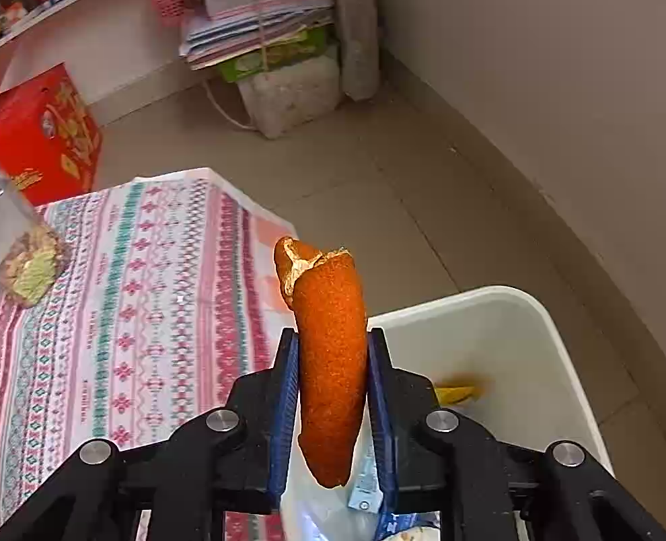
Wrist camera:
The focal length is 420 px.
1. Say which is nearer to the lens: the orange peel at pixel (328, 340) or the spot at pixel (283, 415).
the spot at pixel (283, 415)
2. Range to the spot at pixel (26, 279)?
15 inches
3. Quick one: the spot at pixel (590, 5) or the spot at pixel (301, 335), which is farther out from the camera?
the spot at pixel (590, 5)
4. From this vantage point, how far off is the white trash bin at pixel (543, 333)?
11 inches
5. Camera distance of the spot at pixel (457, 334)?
14 inches
